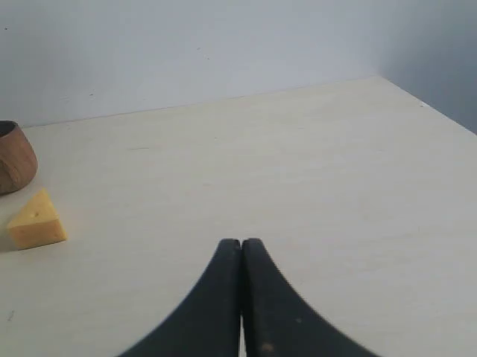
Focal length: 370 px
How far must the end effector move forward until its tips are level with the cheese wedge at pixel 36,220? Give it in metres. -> ~0.232 m
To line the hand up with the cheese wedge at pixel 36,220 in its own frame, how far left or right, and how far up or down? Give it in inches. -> left 8.0 in; down 4.4 in
